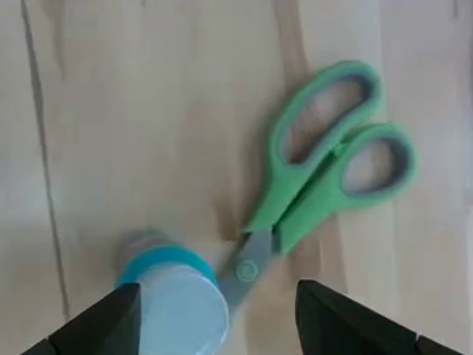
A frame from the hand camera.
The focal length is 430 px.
So, are my fingers currently left of the green-handled scissors at (315,162)? Answer: Yes
Will moving the gripper forward by 16 cm undershoot the green-handled scissors at (315,162) at the fingertips? Answer: No
